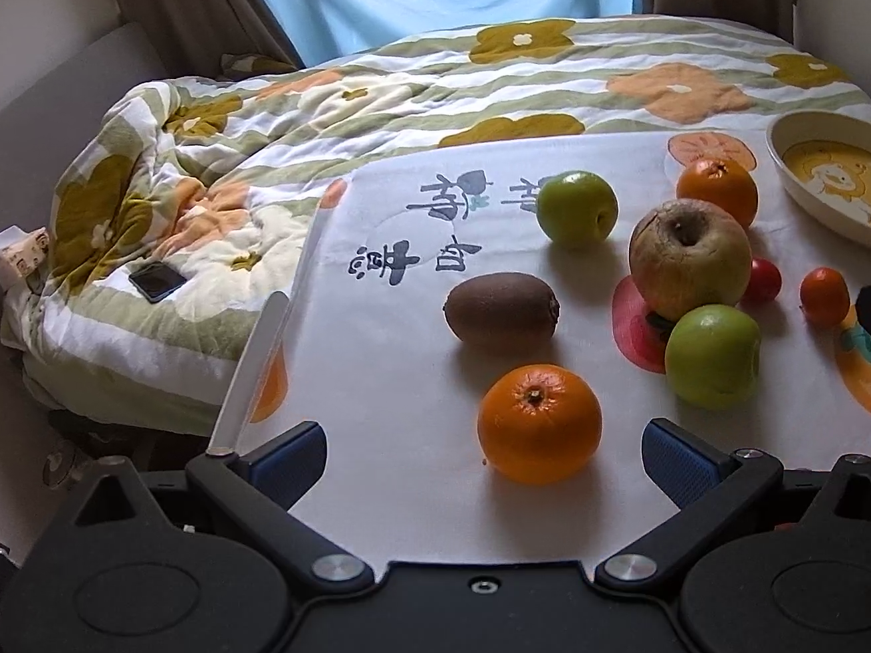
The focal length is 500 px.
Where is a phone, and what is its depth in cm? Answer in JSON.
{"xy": [157, 281], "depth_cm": 73.1}
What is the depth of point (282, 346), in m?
0.313
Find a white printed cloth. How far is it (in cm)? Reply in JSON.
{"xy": [393, 371], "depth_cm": 29.5}
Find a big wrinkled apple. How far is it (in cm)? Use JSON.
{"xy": [689, 258], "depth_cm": 24.6}
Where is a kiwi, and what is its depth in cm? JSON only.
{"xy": [501, 309], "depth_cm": 27.4}
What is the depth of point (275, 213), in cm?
81.3
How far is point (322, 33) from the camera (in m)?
1.472
